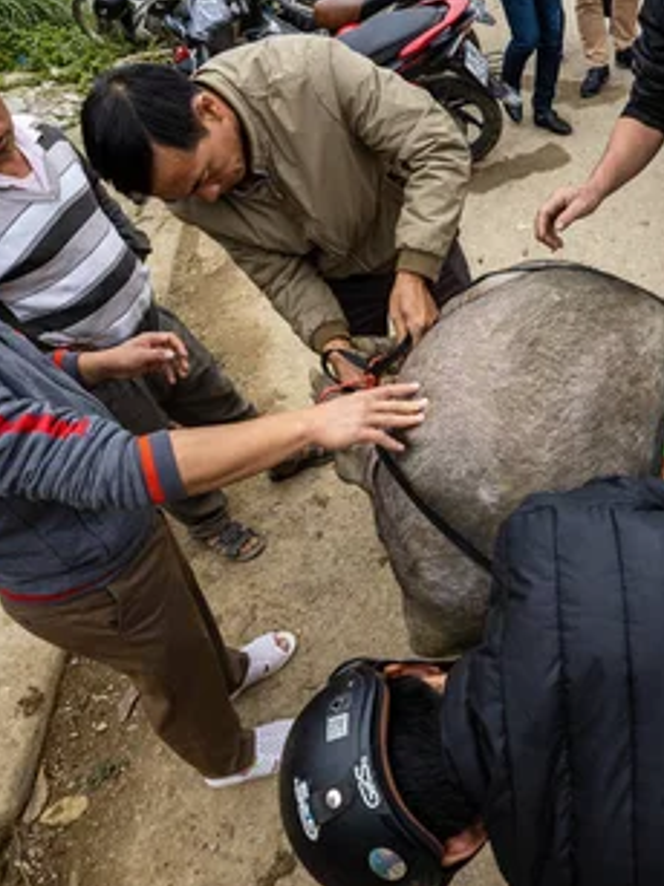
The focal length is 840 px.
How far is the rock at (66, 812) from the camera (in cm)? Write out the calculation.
Edges: (40, 823), (88, 797)
True size ≈ 14.3 cm
Apparent size = √((88 − 40)² + (823 − 797)²) = 55 px
Depth = focal length × true size ÷ apparent size = 840 × 14.3 ÷ 55 = 218.4 cm
